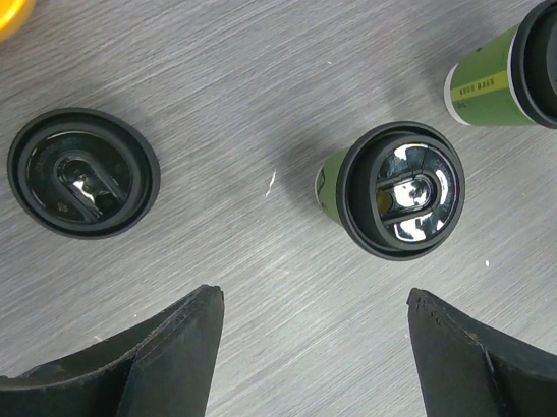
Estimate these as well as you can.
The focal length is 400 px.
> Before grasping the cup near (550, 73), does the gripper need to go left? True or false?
False.
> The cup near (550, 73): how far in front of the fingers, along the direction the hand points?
0.168m.
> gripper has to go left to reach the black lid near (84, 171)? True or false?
True.
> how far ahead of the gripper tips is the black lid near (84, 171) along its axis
0.122m.
